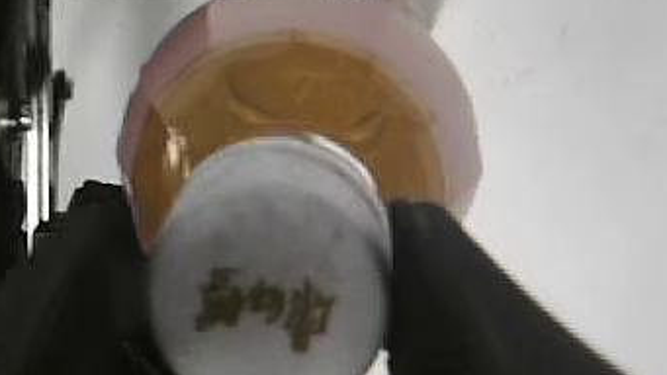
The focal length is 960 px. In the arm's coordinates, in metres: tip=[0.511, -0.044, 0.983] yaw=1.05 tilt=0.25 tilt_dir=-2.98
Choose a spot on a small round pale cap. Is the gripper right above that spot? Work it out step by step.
Small round pale cap: pixel (272, 272)
Spot straight below the gripper: (252, 279)
Error right in the picture: about 0.003 m
Error up in the picture: about 0.004 m
Picture right, in the arm's axes = (cos(yaw), sin(yaw)) = (cos(1.05), sin(1.05)) = (0.498, 0.867)
Picture up, in the arm's axes = (-sin(yaw), cos(yaw)) = (-0.867, 0.498)
Move = error right * picture right + error up * picture up = 0.003 * (0.498, 0.867) + 0.004 * (-0.867, 0.498) = (-0.002, 0.005) m
Target = tip + move = (0.511, -0.044) + (-0.002, 0.005) = (0.509, -0.039) m
Length of the move = sqrt((-0.002)^2 + 0.005^2) = 0.005 m
Lined up (within 0.02 m)? 0.005 < 0.02, so yes
